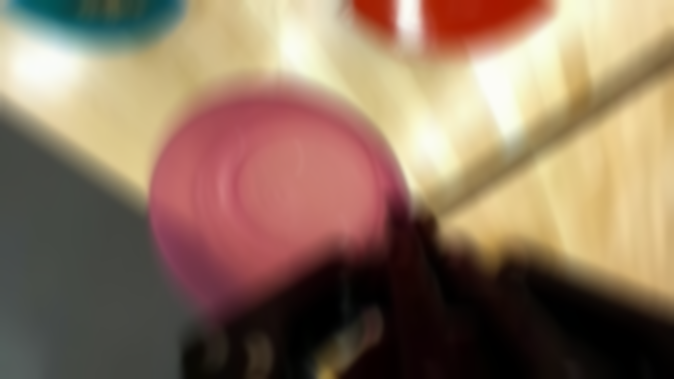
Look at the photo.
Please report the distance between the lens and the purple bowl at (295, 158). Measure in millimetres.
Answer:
Estimated at 181 millimeters.
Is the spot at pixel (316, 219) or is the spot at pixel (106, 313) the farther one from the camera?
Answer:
The farther one is the spot at pixel (106, 313).
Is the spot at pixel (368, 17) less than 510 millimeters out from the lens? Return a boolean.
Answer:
True
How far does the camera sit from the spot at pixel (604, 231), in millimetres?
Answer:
The camera is 561 millimeters from the spot at pixel (604, 231).
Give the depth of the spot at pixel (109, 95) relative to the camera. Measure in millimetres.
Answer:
281 millimeters or so.
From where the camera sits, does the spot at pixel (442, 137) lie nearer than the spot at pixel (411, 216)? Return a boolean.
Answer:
False
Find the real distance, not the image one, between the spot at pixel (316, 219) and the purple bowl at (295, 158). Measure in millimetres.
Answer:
Somewhere around 32 millimeters.
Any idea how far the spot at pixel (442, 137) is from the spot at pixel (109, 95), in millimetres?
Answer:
About 289 millimeters, straight-line.
